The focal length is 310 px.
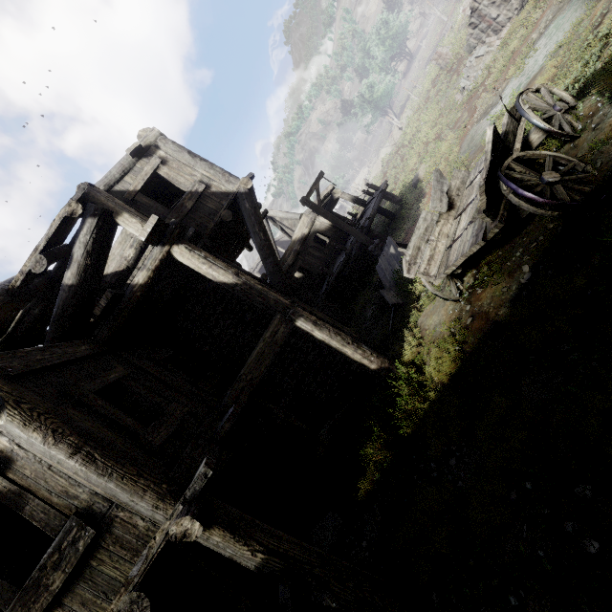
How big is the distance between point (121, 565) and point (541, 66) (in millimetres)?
13220

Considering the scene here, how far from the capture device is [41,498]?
134 inches

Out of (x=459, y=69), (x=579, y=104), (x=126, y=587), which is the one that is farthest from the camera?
(x=459, y=69)

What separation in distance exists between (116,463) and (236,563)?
7.97 metres

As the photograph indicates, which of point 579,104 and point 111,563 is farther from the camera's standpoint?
point 579,104

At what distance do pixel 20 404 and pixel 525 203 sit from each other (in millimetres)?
6220

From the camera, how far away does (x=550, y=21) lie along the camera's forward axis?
9141 millimetres

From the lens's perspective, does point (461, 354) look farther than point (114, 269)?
No

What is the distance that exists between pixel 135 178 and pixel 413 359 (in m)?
8.09

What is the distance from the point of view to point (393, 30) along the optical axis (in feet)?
241

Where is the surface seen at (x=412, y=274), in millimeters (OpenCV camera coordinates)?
(1824, -532, 5234)

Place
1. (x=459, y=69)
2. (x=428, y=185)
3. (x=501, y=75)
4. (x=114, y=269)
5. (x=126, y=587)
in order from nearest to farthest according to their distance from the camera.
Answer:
(x=126, y=587)
(x=114, y=269)
(x=501, y=75)
(x=428, y=185)
(x=459, y=69)

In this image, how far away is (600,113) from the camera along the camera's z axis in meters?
4.00

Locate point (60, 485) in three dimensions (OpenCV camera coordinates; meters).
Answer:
(-2.73, 2.00, 3.41)

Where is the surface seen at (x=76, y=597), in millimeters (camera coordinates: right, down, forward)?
(-2556, 3236, 3400)

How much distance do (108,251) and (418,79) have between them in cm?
7102

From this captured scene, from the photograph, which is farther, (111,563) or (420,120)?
(420,120)

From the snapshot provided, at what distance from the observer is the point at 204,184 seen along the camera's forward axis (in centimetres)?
821

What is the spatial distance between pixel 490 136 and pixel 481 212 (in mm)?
1251

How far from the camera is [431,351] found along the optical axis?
5723 millimetres

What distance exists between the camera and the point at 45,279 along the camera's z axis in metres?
7.29

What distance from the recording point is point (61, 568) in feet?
10.8

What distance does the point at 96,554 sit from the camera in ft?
11.2
